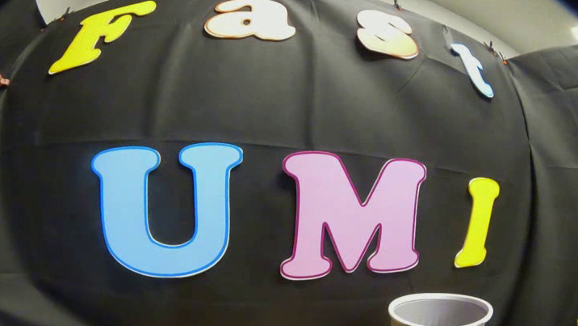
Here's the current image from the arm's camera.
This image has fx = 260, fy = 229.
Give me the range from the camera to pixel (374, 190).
0.552 m
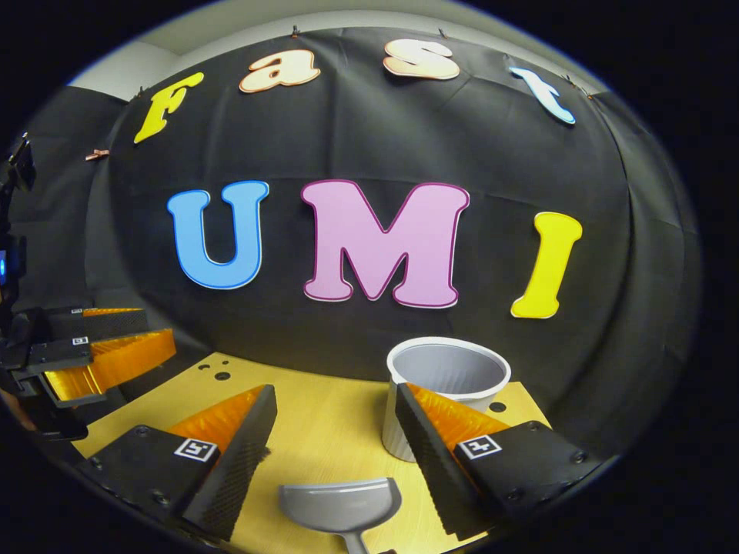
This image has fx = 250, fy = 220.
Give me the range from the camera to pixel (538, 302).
0.536 m
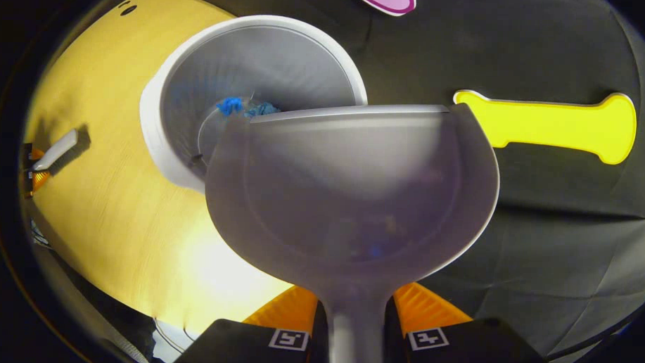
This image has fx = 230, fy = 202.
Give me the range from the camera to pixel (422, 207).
0.158 m
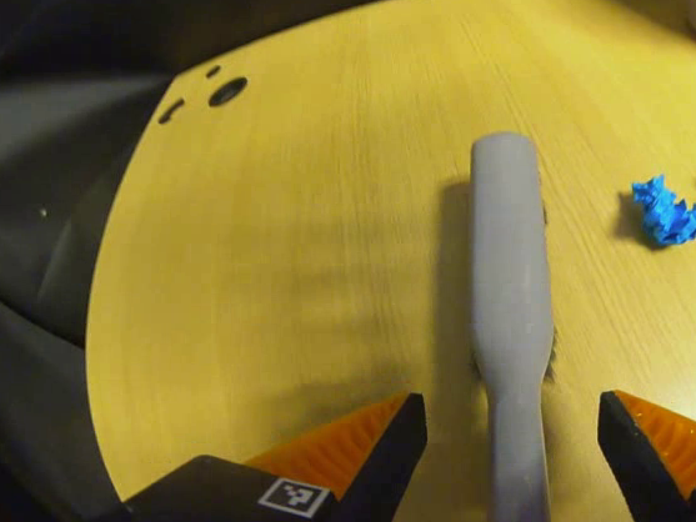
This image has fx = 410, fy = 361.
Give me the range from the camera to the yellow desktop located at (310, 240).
0.265 m
